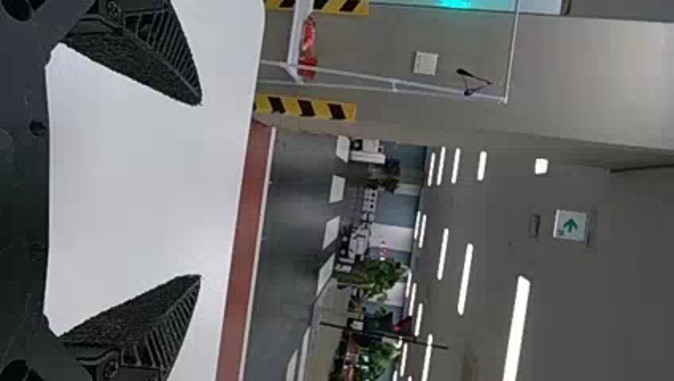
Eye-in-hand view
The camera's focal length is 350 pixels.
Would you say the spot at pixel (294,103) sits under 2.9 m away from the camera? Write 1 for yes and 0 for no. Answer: 1
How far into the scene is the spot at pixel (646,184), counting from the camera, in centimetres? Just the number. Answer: 220
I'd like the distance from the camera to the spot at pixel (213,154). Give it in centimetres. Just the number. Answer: 47
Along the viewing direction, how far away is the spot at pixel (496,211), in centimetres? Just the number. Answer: 503
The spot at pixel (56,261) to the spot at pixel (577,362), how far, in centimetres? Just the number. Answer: 341
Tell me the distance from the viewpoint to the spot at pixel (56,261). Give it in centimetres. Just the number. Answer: 26
